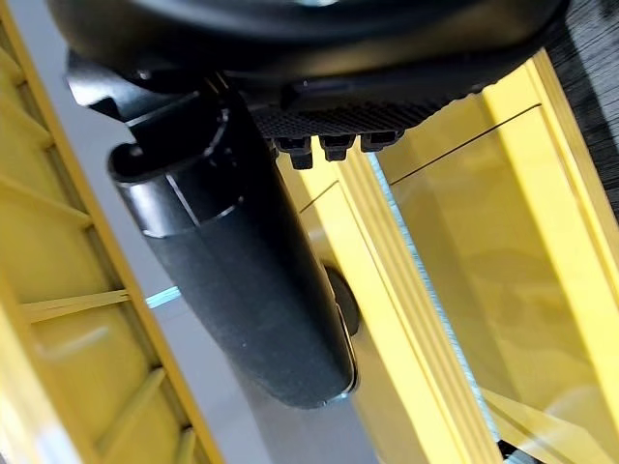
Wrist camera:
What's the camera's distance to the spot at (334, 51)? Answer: 4.9 centimeters
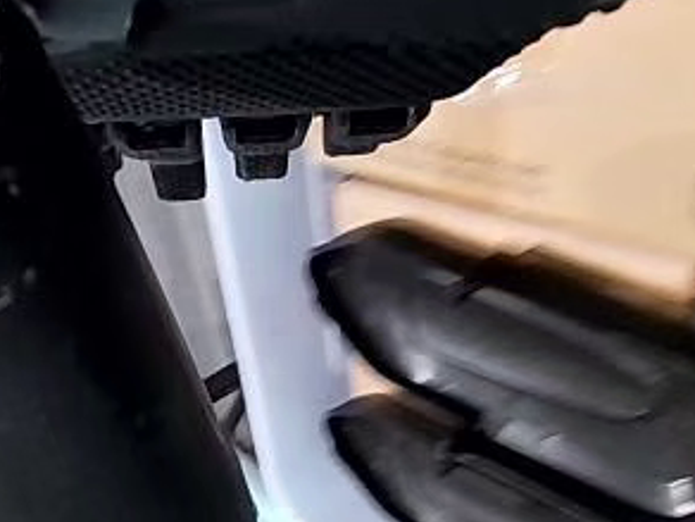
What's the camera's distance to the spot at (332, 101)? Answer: 8.4 centimeters
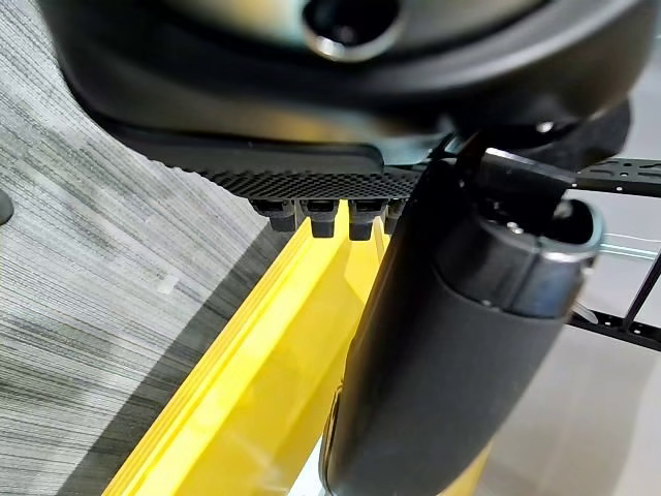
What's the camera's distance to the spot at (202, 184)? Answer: 66.4 centimeters
